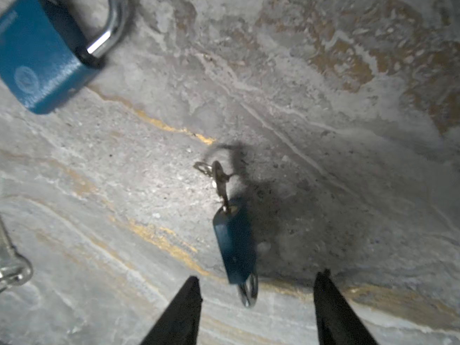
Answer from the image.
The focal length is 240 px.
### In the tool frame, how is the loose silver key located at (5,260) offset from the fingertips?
Left 143 mm, down 24 mm, forward 35 mm.

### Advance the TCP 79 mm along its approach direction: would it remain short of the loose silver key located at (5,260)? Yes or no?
No.

